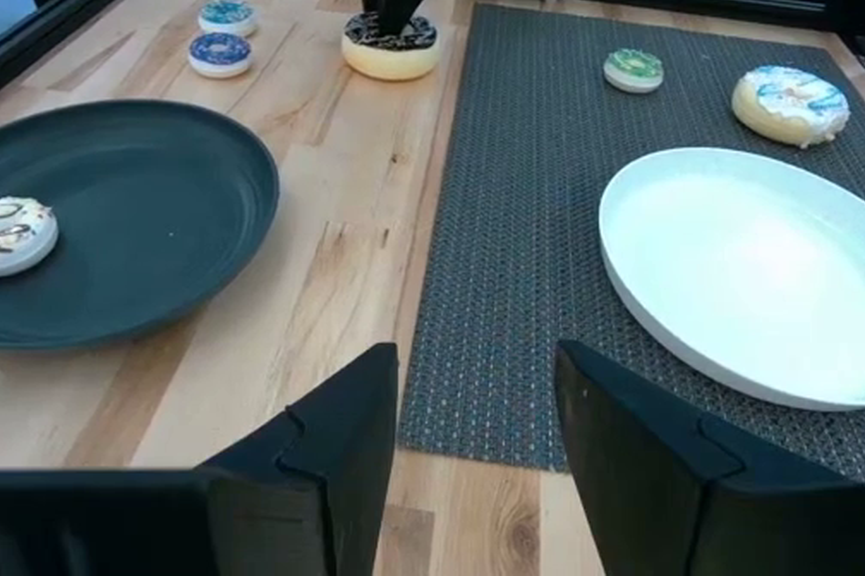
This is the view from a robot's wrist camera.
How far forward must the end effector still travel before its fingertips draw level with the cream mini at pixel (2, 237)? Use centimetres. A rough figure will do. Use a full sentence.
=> Along the tool axis, the cream mini at pixel (2, 237) sits beyond the tool tip by 17 cm.
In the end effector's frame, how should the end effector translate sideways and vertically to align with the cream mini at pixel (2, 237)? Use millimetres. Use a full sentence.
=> To line the gripper up with the cream mini at pixel (2, 237) in its own frame, it should move 225 mm left and 21 mm down.
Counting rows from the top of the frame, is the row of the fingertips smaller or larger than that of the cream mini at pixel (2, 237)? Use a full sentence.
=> The row number is larger for the fingertips.
